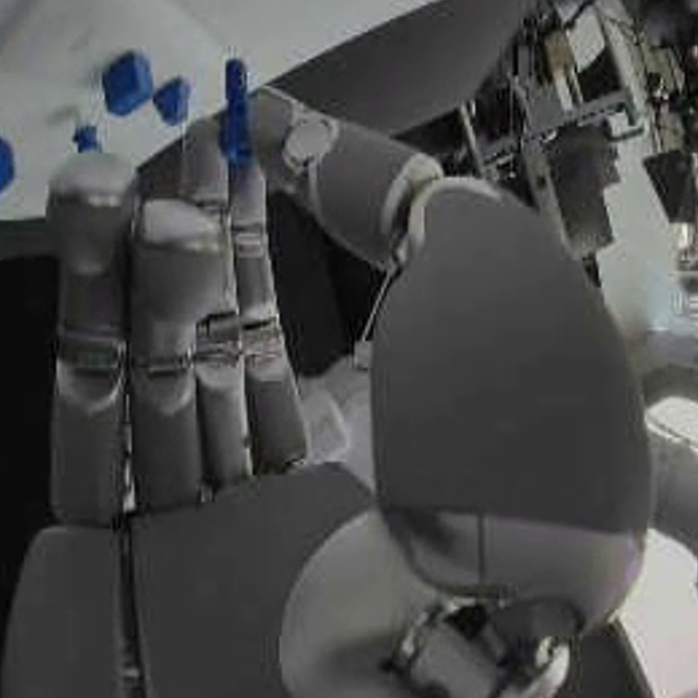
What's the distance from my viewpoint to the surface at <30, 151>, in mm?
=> The surface at <30, 151> sits about 148 mm away.
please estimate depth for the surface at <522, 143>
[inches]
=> Roughly 40.0 in from the viewpoint.
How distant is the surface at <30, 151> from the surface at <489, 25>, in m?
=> Somewhere around 0.379 m.
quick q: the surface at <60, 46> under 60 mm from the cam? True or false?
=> False
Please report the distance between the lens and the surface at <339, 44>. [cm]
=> Depth: 21.1 cm.
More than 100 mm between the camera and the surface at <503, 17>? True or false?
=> True
